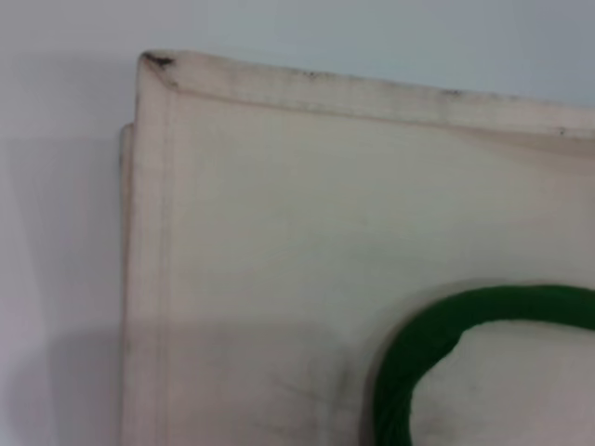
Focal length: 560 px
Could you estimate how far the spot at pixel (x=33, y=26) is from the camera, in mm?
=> About 202 millimetres.
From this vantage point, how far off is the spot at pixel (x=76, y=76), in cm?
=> The depth is 20 centimetres.
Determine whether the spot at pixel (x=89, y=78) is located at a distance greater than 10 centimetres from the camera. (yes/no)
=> Yes
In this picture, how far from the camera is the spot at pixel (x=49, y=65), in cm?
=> 20 centimetres from the camera.
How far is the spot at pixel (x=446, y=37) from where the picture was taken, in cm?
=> 28 centimetres, roughly.
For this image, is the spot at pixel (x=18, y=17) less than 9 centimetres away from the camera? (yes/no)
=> No
